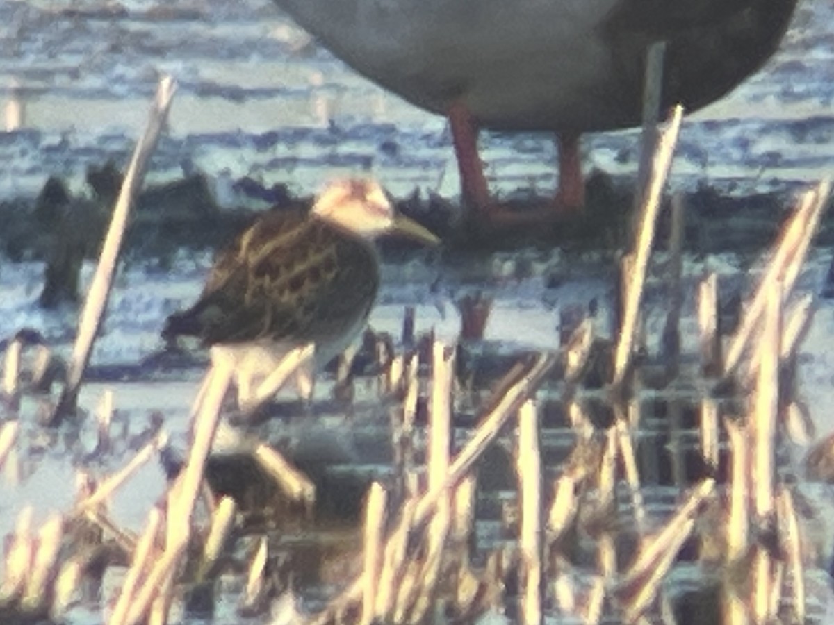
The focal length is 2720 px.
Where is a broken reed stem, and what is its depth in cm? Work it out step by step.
Location: (112, 251)
Endpoints: (55, 423), (167, 76)
Size in the image = √((167 − 55)² + (423 − 76)²) = 365 px
Physical size ≈ 22.0 cm
Depth = focal length × physical size / size in the image = 2720 × 22.0 / 365 = 163.9 cm
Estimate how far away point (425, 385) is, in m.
1.60
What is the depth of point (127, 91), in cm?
168.1
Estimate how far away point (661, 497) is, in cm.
156.6
